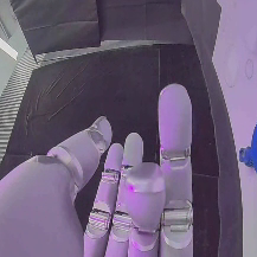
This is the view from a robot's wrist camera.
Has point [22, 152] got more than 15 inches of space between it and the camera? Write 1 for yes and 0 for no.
1
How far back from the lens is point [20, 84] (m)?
1.260 meters
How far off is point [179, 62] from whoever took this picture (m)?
1.252 meters
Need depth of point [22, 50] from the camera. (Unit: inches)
60.8 inches
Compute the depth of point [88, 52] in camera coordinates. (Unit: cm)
134.1 centimeters
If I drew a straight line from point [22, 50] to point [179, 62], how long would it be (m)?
1.595 meters
